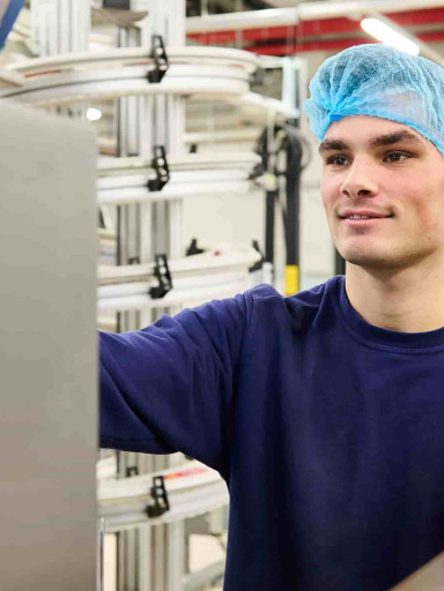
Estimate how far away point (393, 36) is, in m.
6.00
